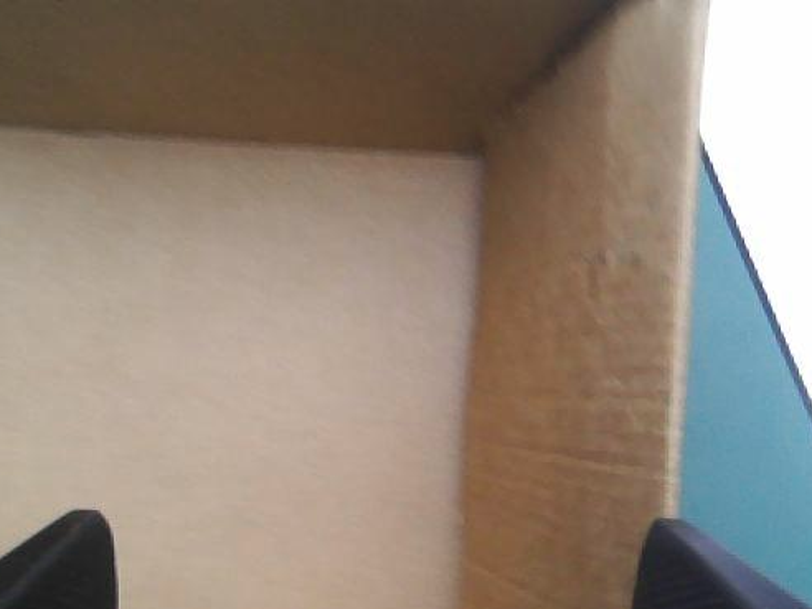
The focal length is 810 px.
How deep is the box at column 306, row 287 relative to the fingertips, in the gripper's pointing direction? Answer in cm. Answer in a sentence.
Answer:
Looking down the gripper's axis, the fingertips are behind the box at column 306, row 287 by 17.0 centimeters.
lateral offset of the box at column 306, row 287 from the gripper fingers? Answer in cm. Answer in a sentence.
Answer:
The sideways correction needed to align the end effector with the box at column 306, row 287 is 2.3 centimeters to the left.
